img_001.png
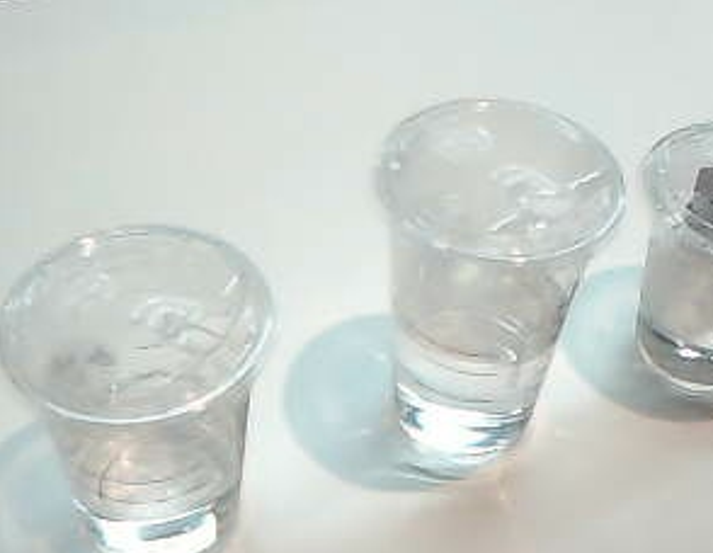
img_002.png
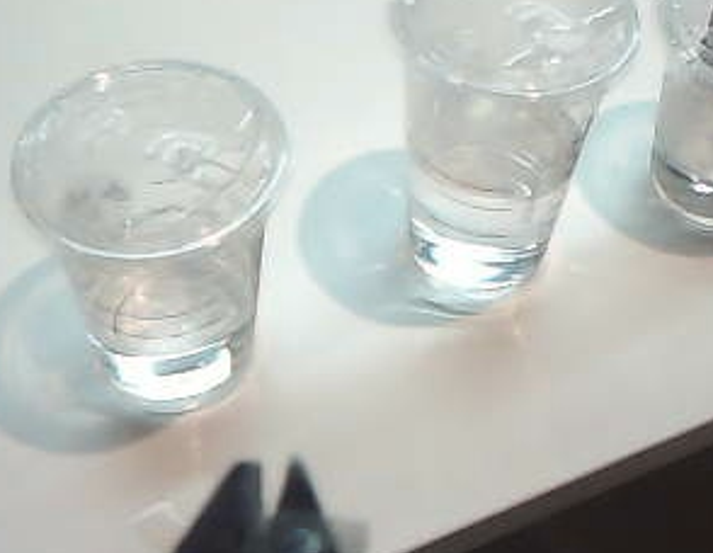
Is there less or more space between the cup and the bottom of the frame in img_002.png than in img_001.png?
More
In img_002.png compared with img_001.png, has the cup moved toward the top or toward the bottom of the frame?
Toward the top
